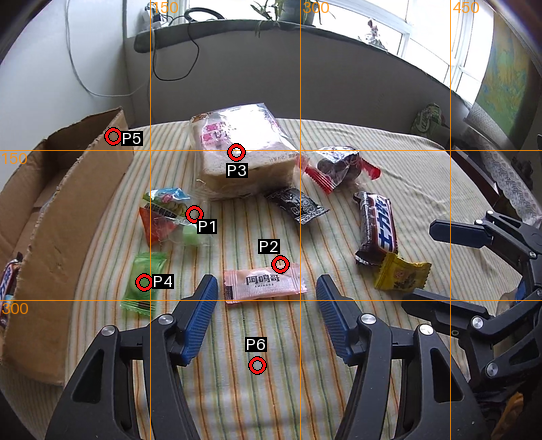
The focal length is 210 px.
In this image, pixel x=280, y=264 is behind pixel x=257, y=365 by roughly 2 inches.
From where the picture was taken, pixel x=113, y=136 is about 6 inches away.
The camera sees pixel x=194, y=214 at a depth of 6 inches.
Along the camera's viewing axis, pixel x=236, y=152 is 6 inches out.
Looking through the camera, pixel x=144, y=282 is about 4 inches away.
